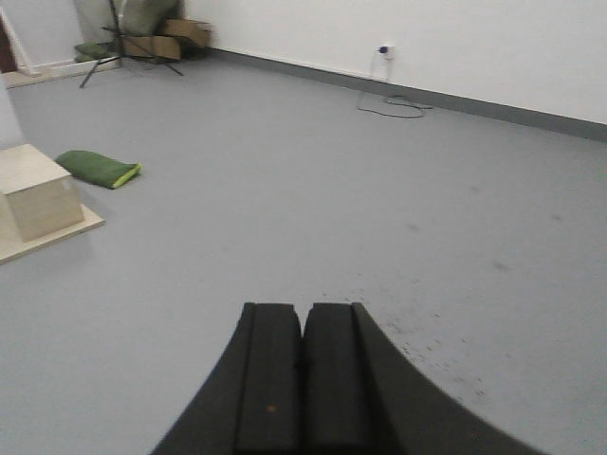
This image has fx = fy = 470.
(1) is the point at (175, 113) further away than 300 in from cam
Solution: No.
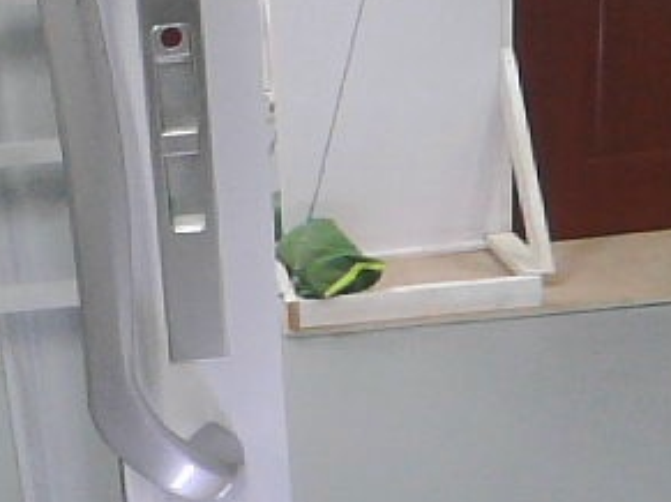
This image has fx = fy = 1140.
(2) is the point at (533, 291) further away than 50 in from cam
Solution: Yes.
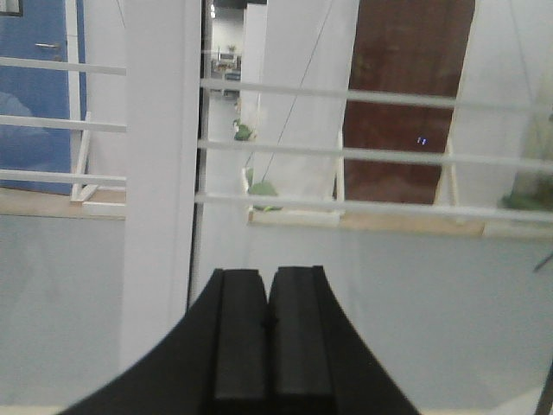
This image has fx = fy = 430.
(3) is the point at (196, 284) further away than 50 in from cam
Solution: No.
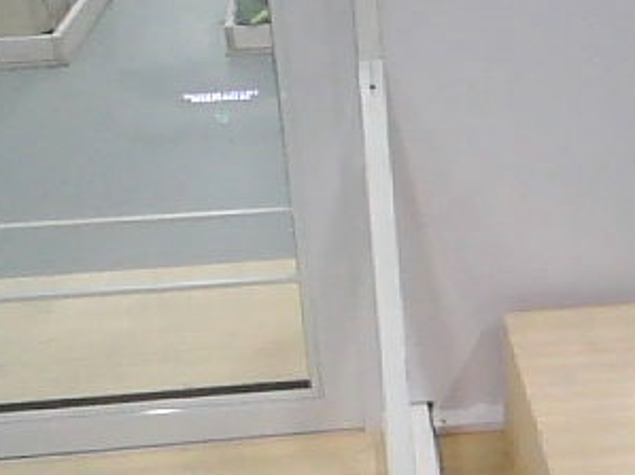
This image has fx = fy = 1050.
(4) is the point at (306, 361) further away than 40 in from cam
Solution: Yes.
